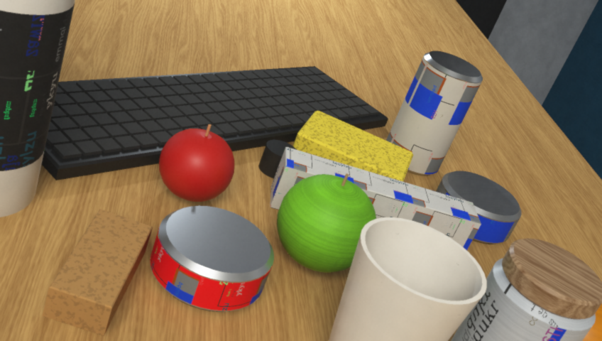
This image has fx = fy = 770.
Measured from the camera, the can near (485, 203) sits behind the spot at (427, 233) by 9.2 in.
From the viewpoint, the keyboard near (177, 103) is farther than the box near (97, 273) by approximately 10.2 in.
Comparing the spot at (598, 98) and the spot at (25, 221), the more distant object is the spot at (598, 98).
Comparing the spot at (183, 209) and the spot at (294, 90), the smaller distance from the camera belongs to the spot at (183, 209).
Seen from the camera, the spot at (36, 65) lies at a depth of 19.3 in.
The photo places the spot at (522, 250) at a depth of 19.6 in.
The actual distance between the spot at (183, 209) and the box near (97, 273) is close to 3.7 in.
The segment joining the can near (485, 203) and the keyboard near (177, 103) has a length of 12.4 in.
